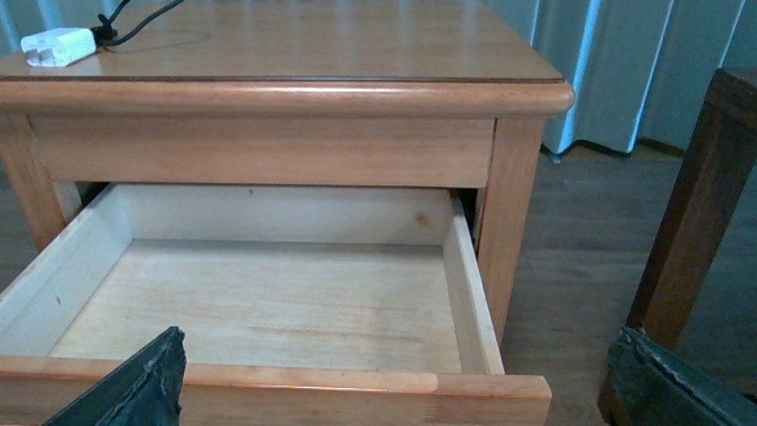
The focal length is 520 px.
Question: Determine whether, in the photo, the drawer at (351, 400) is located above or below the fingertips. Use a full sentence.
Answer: In the photo, the drawer at (351, 400) is below the fingertips.

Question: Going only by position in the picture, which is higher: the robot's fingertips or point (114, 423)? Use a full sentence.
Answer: In the picture, the robot's fingertips appear higher than point (114, 423).

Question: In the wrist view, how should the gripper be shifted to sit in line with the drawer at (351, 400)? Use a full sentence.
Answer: The alignment correction needed for the drawer at (351, 400) in the end effector's frame is 0.5 centimetres to the left and 14.1 centimetres down.

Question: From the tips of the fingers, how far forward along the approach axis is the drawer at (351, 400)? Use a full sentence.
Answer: The approach depth from the fingertips to the drawer at (351, 400) is about 10.8 centimetres.

